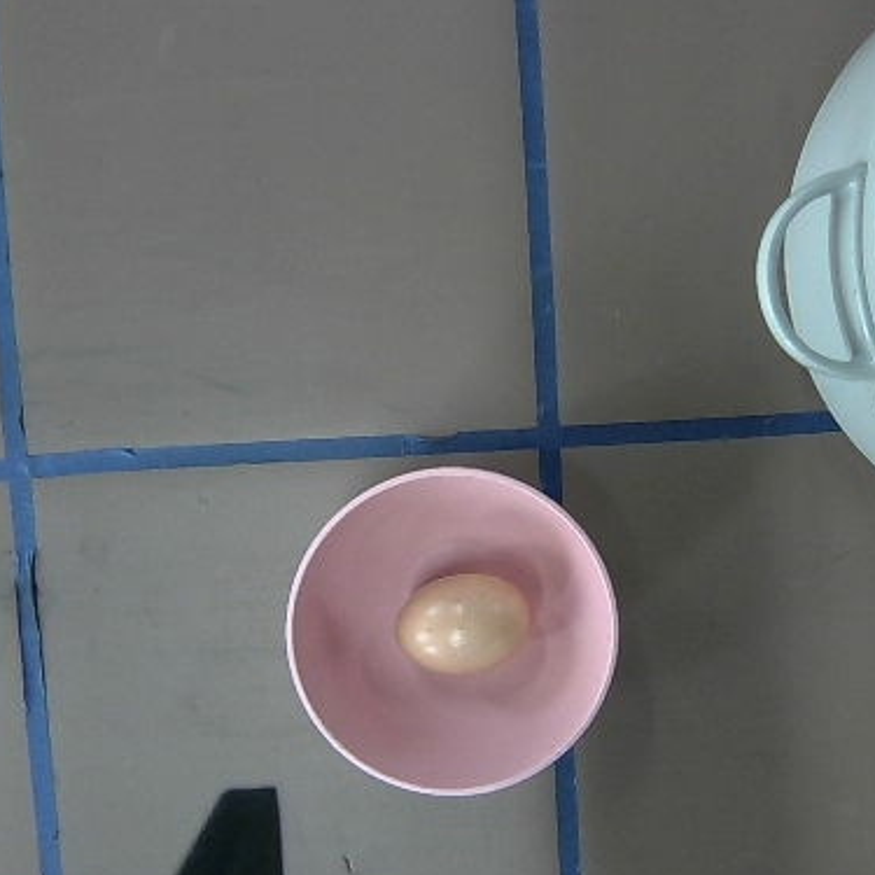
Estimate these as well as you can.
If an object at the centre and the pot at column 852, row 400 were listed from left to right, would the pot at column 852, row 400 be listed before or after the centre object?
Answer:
after
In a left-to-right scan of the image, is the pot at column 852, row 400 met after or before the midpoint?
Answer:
after
